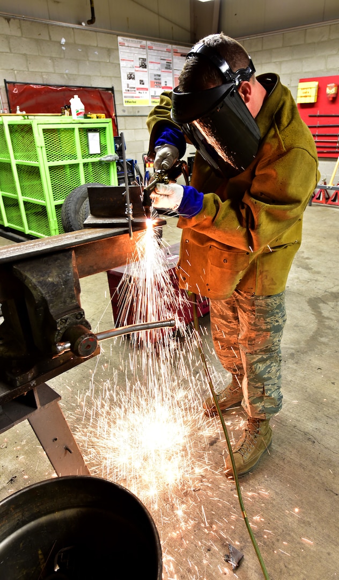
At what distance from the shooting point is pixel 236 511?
1.70 metres

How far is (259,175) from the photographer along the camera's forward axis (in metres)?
1.34

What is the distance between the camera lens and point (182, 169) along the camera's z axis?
172cm

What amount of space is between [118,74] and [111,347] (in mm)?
6397

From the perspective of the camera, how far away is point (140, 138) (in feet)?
26.5

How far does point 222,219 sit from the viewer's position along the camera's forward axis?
52.2 inches

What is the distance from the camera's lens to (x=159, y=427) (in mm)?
2164

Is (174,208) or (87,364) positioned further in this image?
(87,364)

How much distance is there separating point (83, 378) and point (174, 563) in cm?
141

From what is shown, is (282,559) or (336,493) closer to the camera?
(282,559)

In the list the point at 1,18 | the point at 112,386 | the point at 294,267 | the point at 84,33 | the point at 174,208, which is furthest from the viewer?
the point at 84,33

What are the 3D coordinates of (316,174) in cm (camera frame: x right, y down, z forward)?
(56, -44, 139)

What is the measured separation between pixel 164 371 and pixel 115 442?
2.47 feet

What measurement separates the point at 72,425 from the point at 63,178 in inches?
146

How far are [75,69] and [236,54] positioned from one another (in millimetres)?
6388

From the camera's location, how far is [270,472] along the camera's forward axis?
191 cm

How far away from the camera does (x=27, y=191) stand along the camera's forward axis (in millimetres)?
5324

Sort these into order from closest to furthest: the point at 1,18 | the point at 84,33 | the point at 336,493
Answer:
the point at 336,493
the point at 1,18
the point at 84,33

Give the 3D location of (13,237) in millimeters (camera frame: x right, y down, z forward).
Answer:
(-2446, -818, 5734)

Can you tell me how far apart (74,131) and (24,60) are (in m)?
2.18

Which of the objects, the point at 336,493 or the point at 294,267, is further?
the point at 294,267

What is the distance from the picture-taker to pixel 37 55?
598cm

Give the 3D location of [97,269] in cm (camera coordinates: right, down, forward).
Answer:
(-24, -7, 124)
